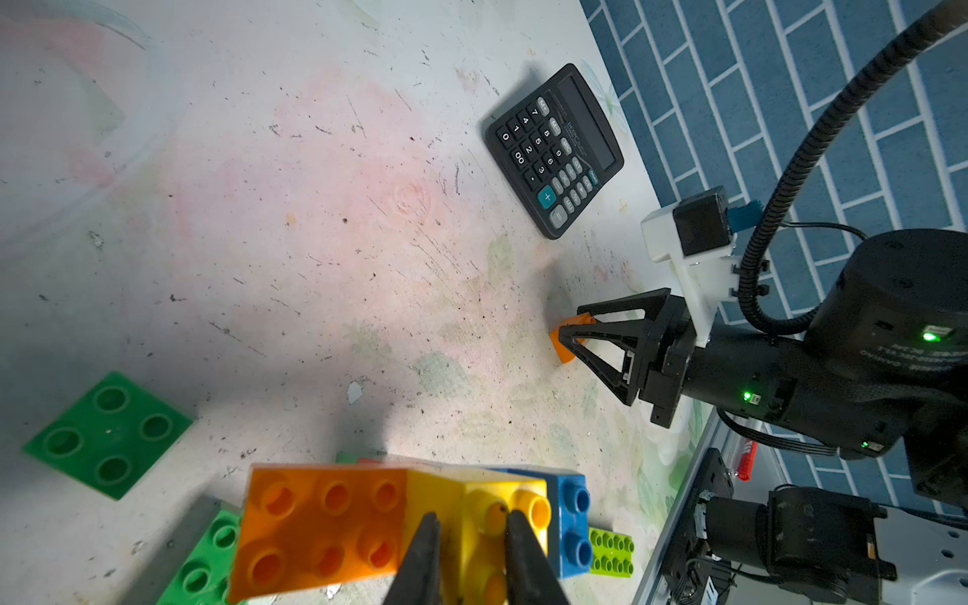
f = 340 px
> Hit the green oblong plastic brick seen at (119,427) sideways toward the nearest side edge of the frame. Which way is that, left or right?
Left.
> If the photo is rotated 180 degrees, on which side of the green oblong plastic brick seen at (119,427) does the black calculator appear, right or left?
Left.
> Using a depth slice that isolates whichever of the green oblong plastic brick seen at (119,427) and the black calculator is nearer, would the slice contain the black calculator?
No.
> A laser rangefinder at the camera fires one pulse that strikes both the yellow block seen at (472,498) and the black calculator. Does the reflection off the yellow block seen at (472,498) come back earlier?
Yes.
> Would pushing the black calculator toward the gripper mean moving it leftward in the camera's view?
Yes.
